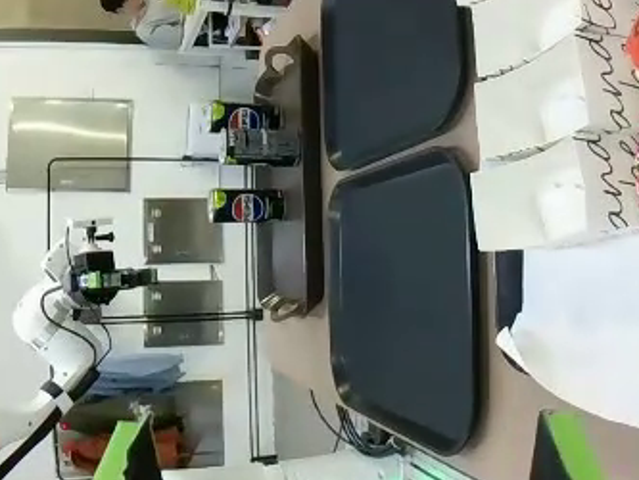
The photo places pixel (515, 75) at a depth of 39.1 centimeters.
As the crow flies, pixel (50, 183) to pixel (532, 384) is 331.2 centimeters.
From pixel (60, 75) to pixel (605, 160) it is 352.3 centimeters.
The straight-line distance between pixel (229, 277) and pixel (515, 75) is 329.0 centimeters.
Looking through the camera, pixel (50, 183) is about 338.0 centimeters away.
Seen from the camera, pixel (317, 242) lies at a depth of 89.4 centimeters.
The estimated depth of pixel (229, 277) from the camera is 361.4 centimeters.
